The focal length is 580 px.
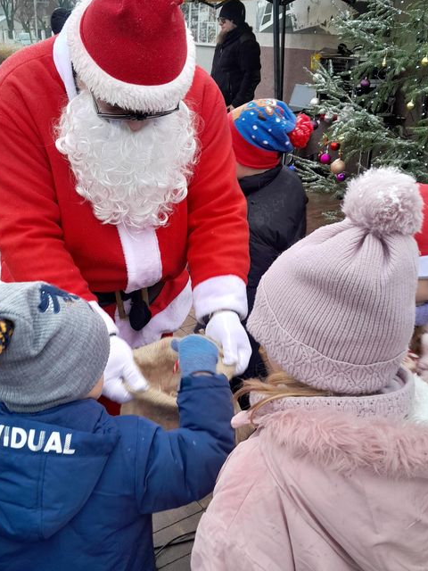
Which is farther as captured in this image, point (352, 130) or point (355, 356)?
point (352, 130)

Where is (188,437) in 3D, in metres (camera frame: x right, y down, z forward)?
(-0.06, 0.34, 1.31)

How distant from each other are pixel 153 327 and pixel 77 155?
0.64m

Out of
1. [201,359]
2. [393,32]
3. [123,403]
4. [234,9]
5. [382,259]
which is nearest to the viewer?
[382,259]

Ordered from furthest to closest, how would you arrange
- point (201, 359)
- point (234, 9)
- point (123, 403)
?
point (234, 9) > point (123, 403) > point (201, 359)

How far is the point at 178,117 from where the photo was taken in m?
1.78

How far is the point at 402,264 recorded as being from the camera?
3.37 ft

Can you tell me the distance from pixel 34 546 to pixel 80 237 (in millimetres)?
842

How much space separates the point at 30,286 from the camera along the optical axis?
1139mm

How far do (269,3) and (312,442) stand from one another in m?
8.90

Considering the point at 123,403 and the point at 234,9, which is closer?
the point at 123,403

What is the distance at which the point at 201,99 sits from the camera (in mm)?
1890

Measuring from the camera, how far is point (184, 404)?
52.8 inches

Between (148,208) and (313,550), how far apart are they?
106 cm

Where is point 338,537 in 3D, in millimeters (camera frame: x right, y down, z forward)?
(217, 441, 1027)

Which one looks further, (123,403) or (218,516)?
(123,403)

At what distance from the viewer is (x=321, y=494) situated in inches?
40.7

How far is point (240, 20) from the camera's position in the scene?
6872mm

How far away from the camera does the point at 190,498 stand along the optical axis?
1319mm

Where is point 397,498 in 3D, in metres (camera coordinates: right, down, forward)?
(0.32, 0.37, 1.03)

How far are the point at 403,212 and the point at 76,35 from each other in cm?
105

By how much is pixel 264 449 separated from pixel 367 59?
376 cm

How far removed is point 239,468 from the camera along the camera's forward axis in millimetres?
1115
